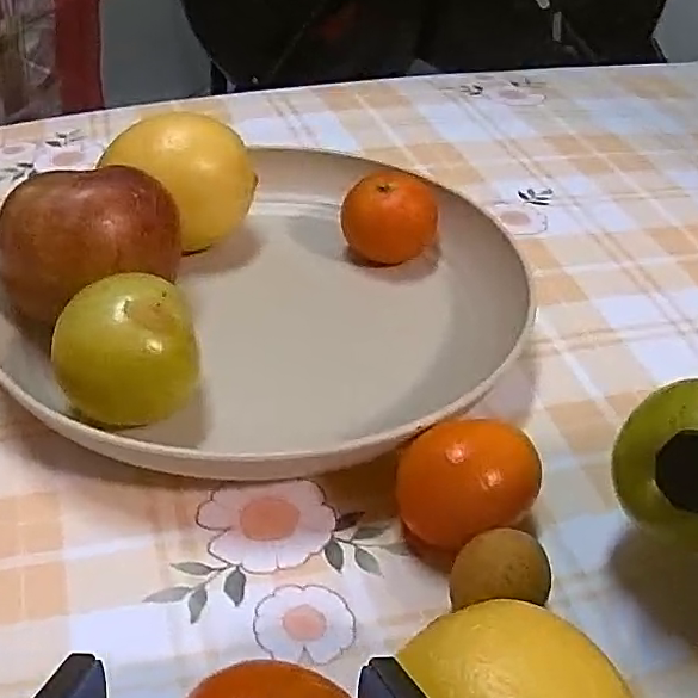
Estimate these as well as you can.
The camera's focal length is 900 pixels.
If every pixel's x is replaced by image width minus x, does the orange at [474, 473] then sit to the right or left of the red apple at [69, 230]?
a) right
b) left
Answer:
b) left
If a plate must go to the right of both the orange at [474, 473] and the red apple in the image, which one must it go beside, the red apple or the orange at [474, 473]?
a) the red apple
b) the orange
Answer:
b) the orange
